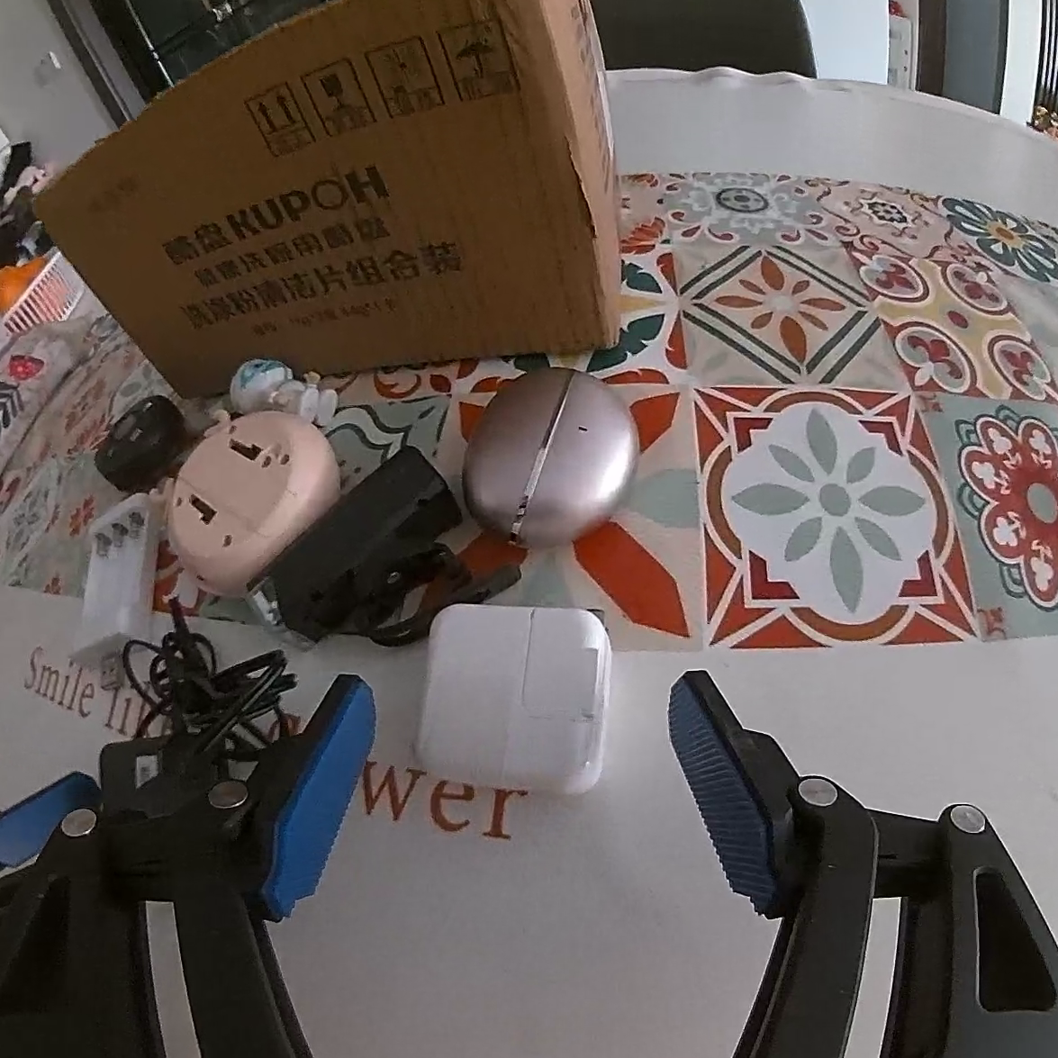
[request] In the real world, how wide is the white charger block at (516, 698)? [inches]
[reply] 1.7 inches.
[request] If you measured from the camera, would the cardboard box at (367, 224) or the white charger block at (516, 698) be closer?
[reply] The white charger block.
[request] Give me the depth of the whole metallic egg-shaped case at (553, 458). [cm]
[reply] 15.3 centimeters.
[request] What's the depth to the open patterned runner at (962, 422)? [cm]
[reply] 15.7 centimeters.
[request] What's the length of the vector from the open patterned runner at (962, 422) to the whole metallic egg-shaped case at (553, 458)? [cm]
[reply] 15.9 centimeters.
